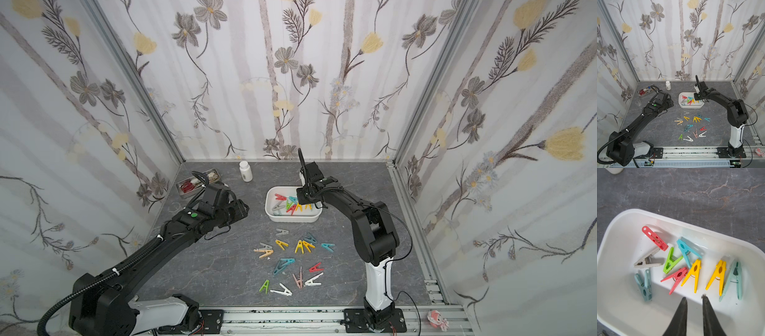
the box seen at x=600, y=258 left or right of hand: left
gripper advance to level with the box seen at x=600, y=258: 2.4 in
